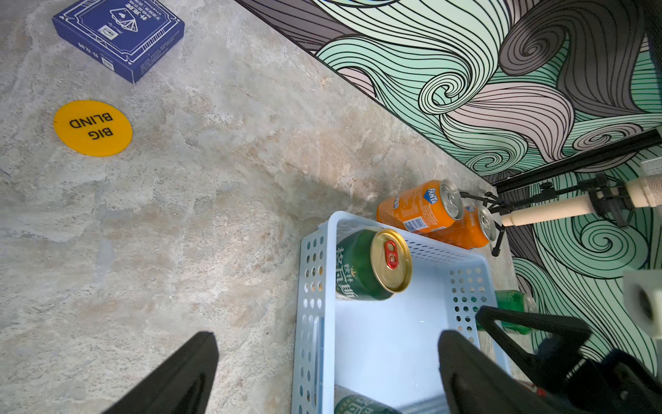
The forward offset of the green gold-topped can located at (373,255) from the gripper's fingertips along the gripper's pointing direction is 4 inches.
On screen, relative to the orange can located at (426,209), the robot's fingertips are lower.
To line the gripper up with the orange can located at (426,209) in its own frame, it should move 5 inches right and 2 inches down.
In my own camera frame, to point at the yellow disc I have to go up.
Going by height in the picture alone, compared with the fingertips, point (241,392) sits lower.
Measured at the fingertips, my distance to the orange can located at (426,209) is 10 inches.
